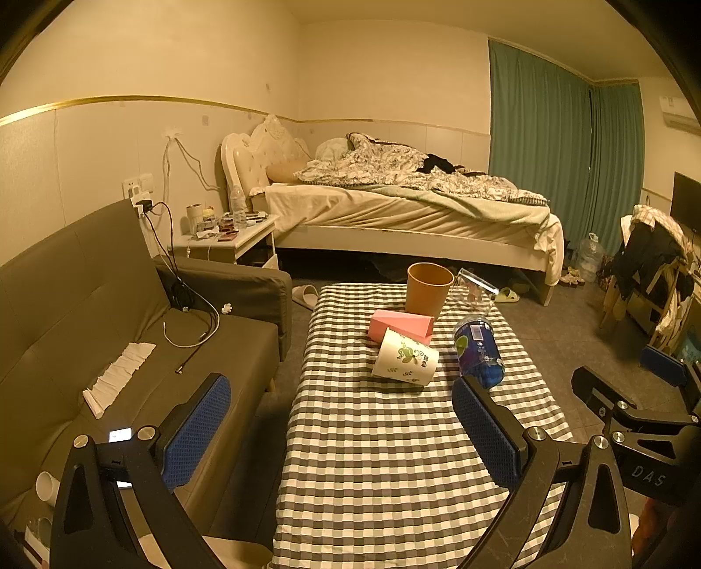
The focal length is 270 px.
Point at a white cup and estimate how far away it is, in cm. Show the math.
Pixel: (407, 360)
Edge pixels: (400, 380), (414, 340)
Size in pixels = sqrt((414 - 400)**2 + (380 - 340)**2) = 42 px
Actual size ~ 5.7 cm
Distance = focal length * actual size / size in pixels = 270 * 5.7 / 42 = 36.6 cm
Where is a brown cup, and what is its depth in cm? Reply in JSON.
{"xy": [422, 297], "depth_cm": 46.8}
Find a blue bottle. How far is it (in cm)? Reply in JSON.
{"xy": [478, 352], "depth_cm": 33.3}
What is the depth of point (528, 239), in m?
1.28
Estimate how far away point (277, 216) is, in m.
1.38
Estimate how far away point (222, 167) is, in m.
1.36
